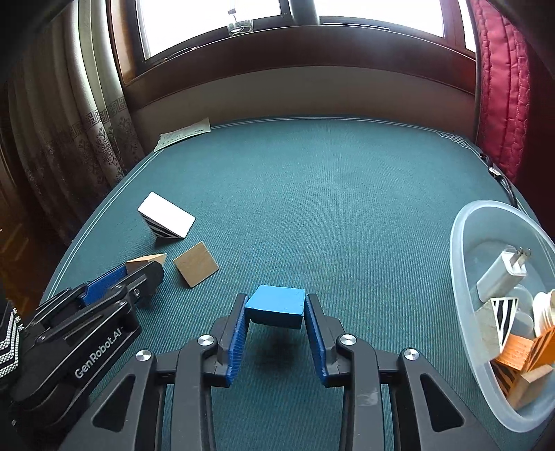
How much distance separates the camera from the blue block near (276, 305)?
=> 4.3 in
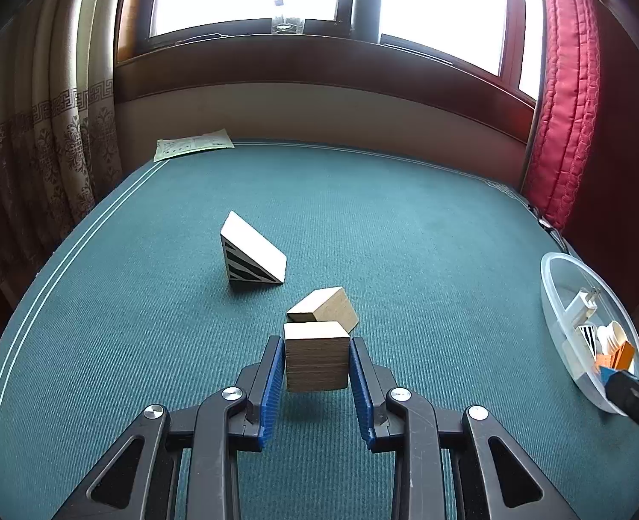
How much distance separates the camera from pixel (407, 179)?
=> 15.2 in
